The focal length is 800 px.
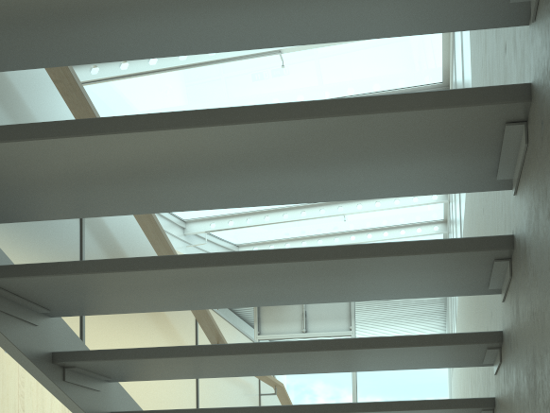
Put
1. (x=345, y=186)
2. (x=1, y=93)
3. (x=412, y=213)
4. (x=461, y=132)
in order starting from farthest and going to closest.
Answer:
(x=412, y=213)
(x=1, y=93)
(x=345, y=186)
(x=461, y=132)

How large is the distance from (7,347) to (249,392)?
124 inches

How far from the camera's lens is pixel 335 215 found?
1330 cm

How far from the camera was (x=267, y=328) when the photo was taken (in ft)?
54.1

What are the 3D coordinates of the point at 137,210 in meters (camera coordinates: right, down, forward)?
(-0.37, 0.02, 2.31)

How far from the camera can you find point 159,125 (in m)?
1.86

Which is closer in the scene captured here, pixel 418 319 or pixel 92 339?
pixel 92 339

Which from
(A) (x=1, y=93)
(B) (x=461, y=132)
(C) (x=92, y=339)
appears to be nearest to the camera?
(B) (x=461, y=132)

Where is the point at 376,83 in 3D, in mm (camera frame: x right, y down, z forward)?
(1162, -1327, 9739)

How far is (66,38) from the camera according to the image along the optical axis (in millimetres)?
1843

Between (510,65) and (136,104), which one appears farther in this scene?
(136,104)

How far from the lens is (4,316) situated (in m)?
2.53

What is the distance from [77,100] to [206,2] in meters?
1.44

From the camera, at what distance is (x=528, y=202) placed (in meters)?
1.76

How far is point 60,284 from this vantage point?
243cm

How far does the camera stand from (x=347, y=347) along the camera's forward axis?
8.49 feet

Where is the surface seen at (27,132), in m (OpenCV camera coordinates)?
(-0.53, -0.14, 1.92)

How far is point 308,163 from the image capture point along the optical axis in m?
2.00

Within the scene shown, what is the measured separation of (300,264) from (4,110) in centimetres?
116

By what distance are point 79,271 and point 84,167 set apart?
15.6 inches

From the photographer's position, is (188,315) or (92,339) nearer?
(92,339)

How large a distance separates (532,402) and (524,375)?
16 cm

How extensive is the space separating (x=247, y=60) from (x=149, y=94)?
1.26m
